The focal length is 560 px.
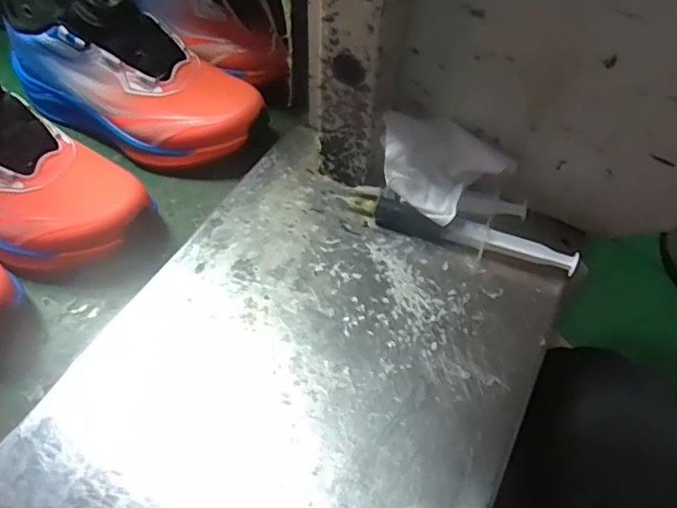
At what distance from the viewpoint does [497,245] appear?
1.193 feet

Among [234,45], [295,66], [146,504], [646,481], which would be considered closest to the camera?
[146,504]

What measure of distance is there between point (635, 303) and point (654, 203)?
39.19 inches

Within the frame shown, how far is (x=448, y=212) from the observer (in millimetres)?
363

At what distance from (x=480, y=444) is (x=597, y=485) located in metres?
0.110

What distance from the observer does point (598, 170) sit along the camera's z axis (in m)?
0.349

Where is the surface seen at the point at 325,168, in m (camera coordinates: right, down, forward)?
(-0.010, -0.063, 0.413)

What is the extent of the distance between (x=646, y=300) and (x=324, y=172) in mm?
1077

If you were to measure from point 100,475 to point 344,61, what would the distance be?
0.870ft

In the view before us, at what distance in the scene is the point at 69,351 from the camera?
36.1 centimetres

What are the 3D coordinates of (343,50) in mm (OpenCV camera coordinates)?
(3, -120, 329)

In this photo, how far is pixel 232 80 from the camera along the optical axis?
0.435 metres

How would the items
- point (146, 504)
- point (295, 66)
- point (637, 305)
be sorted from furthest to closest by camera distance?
1. point (637, 305)
2. point (295, 66)
3. point (146, 504)

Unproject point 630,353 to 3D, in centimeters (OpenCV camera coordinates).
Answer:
(63.3, 21.6, 120.8)

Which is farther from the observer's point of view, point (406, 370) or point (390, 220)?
point (390, 220)

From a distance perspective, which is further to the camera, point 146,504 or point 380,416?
point 380,416

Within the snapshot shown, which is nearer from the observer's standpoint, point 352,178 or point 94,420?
point 94,420

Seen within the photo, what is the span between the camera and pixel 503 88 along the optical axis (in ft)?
1.124

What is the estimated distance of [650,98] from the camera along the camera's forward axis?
30.4 centimetres

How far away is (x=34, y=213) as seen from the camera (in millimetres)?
369

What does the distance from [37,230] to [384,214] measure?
9.11 inches

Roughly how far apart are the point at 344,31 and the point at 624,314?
1.122 meters

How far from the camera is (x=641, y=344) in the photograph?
120.5 centimetres
